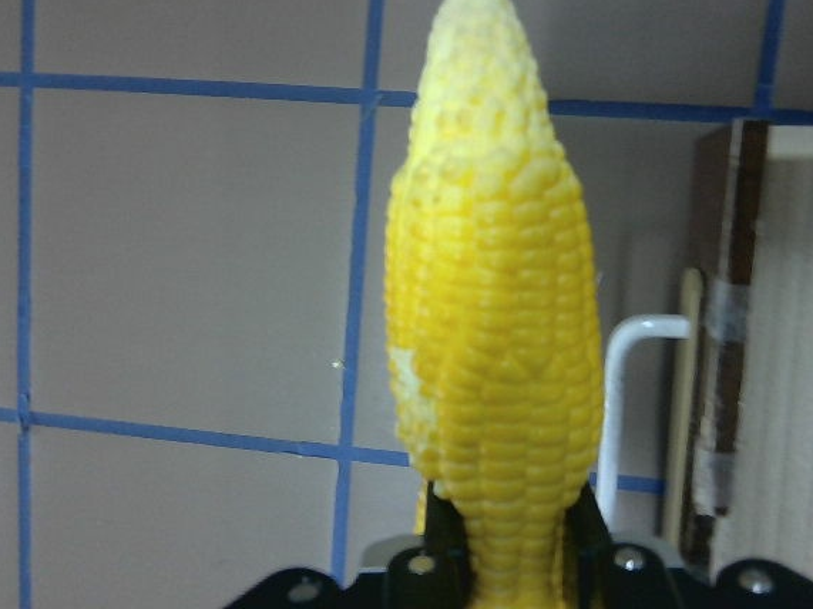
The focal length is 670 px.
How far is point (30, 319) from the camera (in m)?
0.478
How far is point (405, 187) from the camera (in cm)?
12.5
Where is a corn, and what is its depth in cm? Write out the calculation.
Position in the image: (493, 318)
Opposite edges: (386, 299), (594, 288)
Size in the image = √((594 - 386)² + (299 - 288)²) = 208 px
Physical size ≈ 4.0 cm
Depth = focal length × physical size / size in the image = 670 × 4.0 / 208 = 12.9 cm
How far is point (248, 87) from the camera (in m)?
0.430
